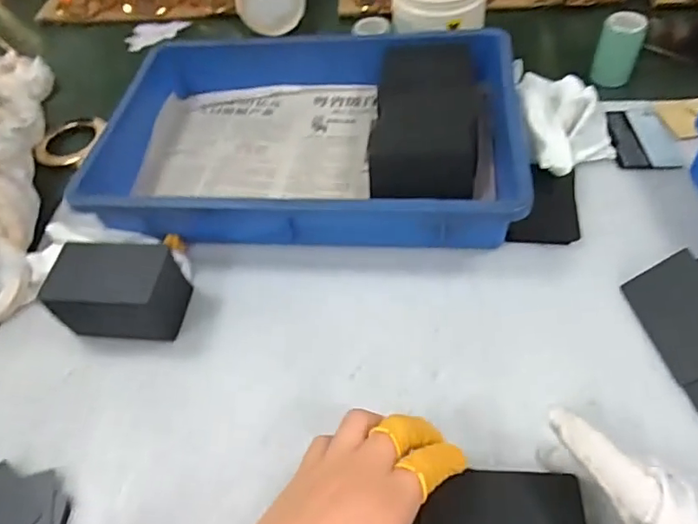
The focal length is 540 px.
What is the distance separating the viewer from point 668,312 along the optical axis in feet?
1.247

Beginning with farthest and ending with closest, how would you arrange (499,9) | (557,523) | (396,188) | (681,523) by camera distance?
1. (499,9)
2. (396,188)
3. (557,523)
4. (681,523)

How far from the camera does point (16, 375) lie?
40.0cm

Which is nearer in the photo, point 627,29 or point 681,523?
point 681,523

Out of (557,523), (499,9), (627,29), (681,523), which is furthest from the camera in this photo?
(499,9)

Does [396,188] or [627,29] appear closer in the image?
[396,188]

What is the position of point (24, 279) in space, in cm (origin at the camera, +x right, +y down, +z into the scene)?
(-26.6, 1.5, 44.3)

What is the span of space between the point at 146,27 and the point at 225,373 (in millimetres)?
539

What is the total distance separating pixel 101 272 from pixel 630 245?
0.406m

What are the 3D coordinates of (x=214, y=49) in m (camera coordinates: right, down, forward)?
(-0.140, -0.221, 0.561)

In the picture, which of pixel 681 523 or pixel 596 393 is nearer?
pixel 681 523

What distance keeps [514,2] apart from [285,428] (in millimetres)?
591

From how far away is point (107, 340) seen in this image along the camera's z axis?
41.5 cm

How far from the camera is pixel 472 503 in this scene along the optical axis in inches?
12.38

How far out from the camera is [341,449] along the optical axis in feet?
0.911

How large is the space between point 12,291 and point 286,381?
0.242 m

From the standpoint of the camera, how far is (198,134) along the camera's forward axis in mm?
548

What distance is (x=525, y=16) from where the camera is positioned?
68.7cm

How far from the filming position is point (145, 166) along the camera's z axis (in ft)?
1.716

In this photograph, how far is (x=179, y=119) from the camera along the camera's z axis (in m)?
0.569

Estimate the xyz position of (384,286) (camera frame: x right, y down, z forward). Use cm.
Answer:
(2.9, 2.0, 43.5)

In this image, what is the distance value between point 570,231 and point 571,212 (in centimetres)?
2.0
